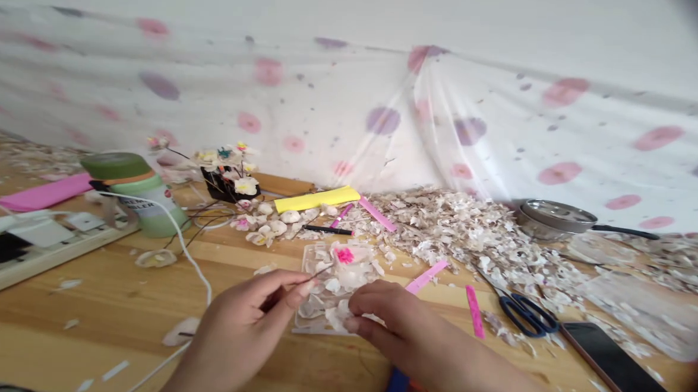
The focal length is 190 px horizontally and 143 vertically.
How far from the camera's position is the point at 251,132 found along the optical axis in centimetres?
59.0

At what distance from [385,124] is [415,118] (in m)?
0.078

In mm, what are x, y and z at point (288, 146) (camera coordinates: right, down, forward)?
(-192, -212, 598)

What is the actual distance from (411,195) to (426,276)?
0.316m

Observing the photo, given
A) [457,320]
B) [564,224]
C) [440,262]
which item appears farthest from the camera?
[564,224]

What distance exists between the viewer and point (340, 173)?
631mm

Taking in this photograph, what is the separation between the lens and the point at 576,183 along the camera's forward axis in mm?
507

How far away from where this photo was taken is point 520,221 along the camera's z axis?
0.542 m

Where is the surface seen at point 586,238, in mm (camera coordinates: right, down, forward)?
(770, 181, 567)

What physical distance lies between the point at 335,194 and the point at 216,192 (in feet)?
1.144

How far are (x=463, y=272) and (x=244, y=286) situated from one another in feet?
1.474

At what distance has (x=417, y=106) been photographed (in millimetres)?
434

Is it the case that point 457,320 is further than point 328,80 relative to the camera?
No

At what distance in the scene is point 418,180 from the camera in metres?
0.591

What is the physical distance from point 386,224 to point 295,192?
33.6 cm

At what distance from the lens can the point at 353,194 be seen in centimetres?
62.1

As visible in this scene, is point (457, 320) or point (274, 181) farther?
point (274, 181)

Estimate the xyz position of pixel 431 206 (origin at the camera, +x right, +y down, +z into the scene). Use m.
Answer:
(0.234, 0.037, 0.517)

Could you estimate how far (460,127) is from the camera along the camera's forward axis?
17.84 inches

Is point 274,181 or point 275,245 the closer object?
point 275,245

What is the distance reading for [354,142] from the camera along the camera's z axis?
0.544 meters

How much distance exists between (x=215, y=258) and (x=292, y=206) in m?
0.223

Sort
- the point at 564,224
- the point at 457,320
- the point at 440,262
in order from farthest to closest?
the point at 564,224
the point at 440,262
the point at 457,320
